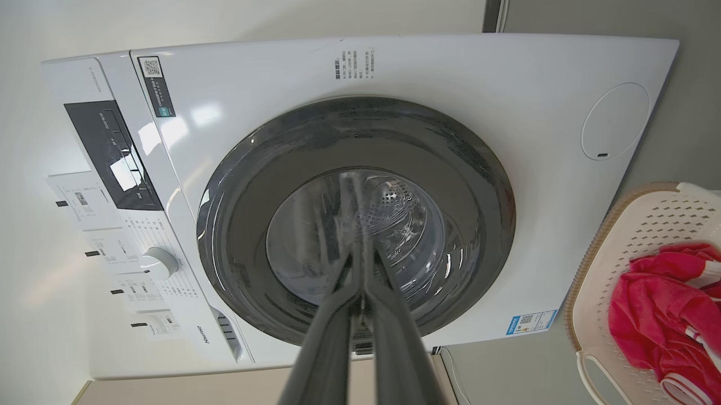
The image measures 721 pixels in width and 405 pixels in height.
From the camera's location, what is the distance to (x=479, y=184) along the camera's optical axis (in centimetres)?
34.3

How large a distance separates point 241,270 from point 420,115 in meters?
0.344

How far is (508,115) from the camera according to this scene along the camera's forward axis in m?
0.345

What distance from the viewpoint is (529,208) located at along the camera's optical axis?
0.410 metres

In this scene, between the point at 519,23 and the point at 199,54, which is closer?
the point at 199,54

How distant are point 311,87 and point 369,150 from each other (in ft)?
0.326

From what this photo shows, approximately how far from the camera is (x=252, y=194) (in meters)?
0.354

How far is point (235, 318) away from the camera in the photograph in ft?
1.611

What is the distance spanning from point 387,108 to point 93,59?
34.1cm

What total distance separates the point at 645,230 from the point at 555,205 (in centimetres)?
11.2

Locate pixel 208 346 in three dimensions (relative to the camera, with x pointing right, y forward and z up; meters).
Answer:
(-0.300, 0.534, -0.282)

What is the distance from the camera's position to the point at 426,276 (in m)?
0.480

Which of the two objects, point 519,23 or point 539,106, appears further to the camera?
point 519,23

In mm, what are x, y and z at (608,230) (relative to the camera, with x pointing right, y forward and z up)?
(291, 314, -31)

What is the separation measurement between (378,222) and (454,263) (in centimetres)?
13.9

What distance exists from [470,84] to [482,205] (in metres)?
0.152

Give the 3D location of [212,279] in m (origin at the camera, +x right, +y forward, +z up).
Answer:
(-0.225, 0.413, -0.114)

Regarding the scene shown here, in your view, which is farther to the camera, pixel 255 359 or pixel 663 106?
pixel 255 359

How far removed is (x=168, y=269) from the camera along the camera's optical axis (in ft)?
1.428

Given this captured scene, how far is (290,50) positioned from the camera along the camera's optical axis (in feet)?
0.983

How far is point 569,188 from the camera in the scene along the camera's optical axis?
0.399 meters
